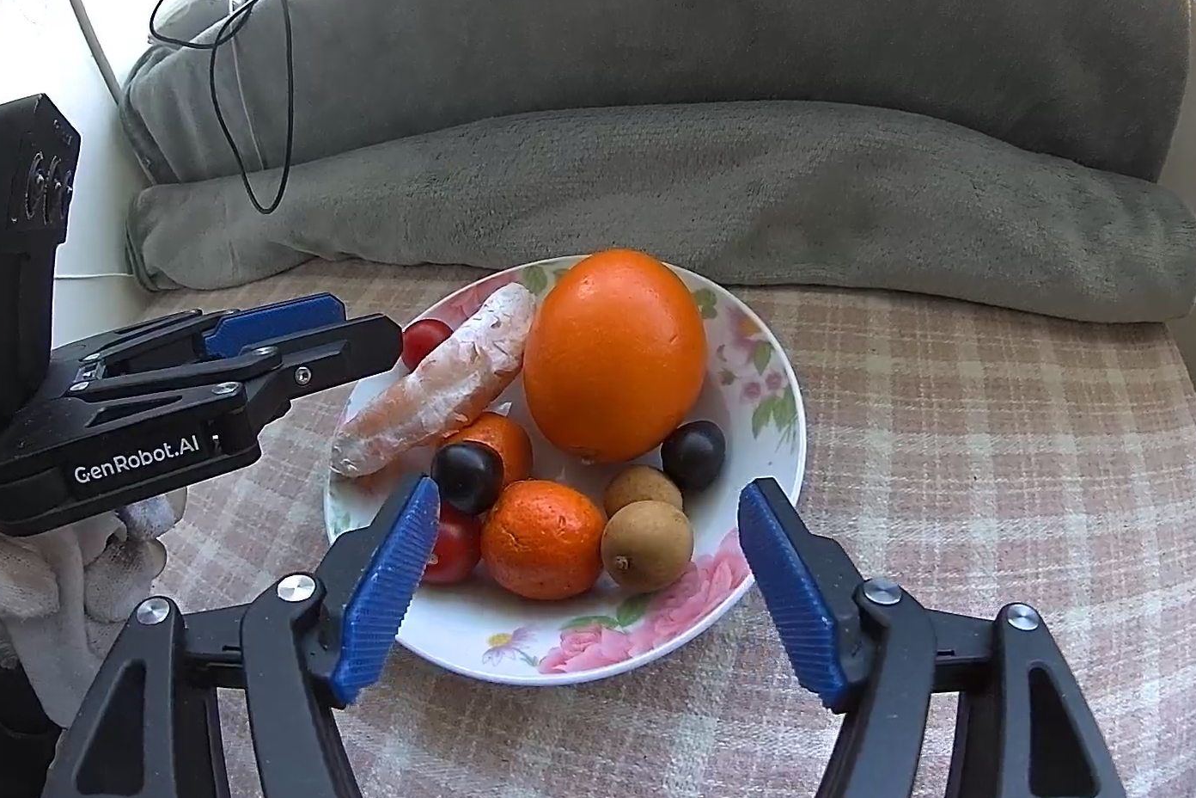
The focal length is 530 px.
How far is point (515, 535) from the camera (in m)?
0.146
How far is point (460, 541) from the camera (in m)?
0.156
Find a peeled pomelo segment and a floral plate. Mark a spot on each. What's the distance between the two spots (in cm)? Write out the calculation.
Peeled pomelo segment: pixel (444, 389), depth ≈ 17.8 cm
Floral plate: pixel (779, 424), depth ≈ 16.7 cm
Gap across the image ≈ 11.4 cm
Depth gap = 17.8 − 16.7 = 1.1 cm
Distance = √(gap across the image² + depth gap²) = √(11.4² + 1.1²) = 11.5 cm
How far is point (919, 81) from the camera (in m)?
0.191
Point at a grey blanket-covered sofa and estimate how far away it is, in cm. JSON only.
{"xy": [668, 106], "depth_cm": 24.1}
